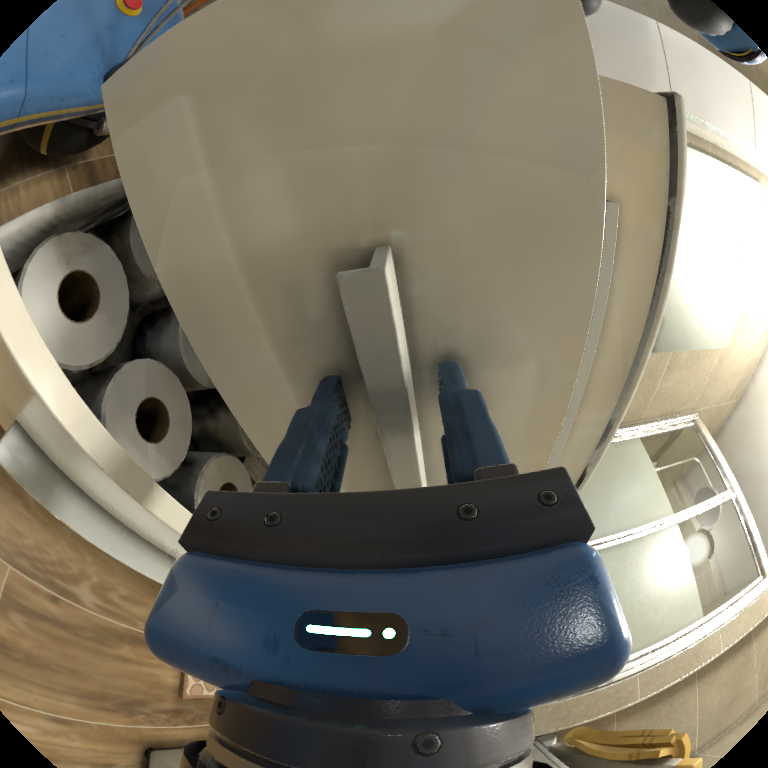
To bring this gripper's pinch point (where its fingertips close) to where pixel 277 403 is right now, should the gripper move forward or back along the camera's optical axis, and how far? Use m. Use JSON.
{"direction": "forward", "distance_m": 0.027}

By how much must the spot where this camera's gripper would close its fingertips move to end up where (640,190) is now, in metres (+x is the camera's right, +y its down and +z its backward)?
(0.274, -0.214, -0.043)

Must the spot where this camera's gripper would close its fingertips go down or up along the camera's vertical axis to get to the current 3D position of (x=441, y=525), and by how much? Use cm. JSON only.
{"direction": "down", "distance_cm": 2.4}

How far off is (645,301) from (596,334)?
0.104 m

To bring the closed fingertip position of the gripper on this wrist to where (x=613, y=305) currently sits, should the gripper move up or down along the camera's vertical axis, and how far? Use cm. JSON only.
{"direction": "up", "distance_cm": 10.2}

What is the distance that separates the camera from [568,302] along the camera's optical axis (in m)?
0.122

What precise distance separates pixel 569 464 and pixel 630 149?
1.751 ft

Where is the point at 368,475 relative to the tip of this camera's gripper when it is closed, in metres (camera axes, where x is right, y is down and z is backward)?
(-0.016, 0.066, -0.072)

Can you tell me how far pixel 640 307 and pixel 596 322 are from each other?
0.319ft

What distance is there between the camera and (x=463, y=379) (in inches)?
4.97

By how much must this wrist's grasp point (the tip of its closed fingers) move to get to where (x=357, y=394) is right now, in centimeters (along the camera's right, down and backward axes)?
(-1.9, 0.2, -1.7)

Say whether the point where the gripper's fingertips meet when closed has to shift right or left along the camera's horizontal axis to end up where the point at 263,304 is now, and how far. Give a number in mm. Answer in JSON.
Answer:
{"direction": "left", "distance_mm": 62}

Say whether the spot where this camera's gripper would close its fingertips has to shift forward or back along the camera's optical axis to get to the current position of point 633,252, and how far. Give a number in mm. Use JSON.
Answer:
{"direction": "forward", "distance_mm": 92}

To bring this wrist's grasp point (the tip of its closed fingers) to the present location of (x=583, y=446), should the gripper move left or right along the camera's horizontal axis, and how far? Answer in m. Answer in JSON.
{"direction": "right", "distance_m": 0.363}

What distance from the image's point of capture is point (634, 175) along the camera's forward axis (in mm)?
188

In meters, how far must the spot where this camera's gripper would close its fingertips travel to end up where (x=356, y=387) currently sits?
0.024

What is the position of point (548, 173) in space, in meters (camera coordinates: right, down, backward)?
(0.064, -0.082, -0.087)

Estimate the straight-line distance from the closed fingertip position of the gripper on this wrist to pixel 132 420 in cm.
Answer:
21.5

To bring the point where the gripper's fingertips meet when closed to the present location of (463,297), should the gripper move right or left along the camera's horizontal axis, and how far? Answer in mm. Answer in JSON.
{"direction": "right", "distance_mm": 31}

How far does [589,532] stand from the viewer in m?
0.045
